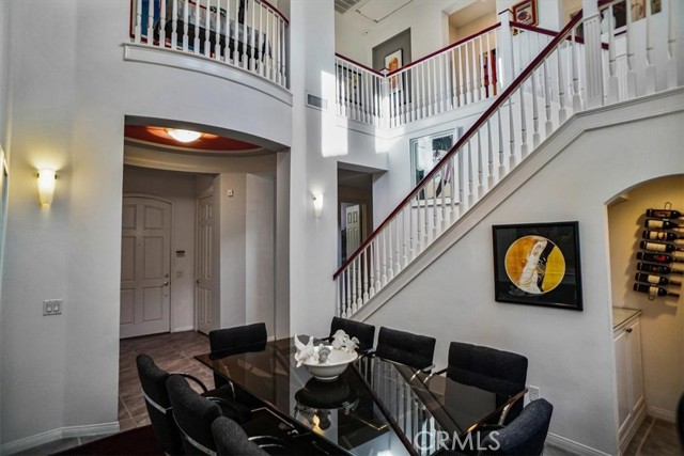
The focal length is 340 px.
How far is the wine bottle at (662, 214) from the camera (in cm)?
296.7
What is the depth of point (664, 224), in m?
2.982
